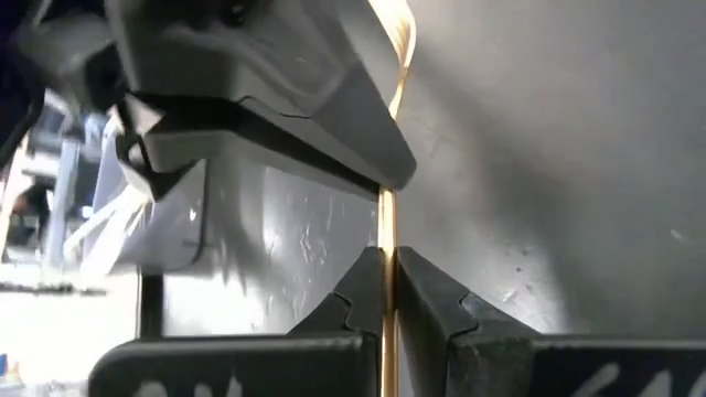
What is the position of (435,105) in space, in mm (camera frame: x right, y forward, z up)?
(49, 222, 60)

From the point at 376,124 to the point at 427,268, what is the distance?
38mm

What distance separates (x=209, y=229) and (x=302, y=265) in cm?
17.7

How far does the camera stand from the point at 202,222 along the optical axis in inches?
16.34

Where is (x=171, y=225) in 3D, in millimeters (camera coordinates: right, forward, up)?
(-199, 383, -25)

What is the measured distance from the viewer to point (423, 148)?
223mm

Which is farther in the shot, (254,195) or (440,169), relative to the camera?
(254,195)

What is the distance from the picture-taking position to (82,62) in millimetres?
93

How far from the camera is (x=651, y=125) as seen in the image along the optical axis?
146 millimetres

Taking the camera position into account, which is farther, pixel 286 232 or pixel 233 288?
pixel 233 288

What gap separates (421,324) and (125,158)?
121 millimetres

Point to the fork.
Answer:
[388, 221]

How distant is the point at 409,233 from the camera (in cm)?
21.7

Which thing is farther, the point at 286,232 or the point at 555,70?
the point at 286,232

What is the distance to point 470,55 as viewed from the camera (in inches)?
8.32

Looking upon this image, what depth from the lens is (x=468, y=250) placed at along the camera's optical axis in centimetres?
18.9

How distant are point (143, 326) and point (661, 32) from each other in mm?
541

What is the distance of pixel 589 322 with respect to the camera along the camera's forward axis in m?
0.15
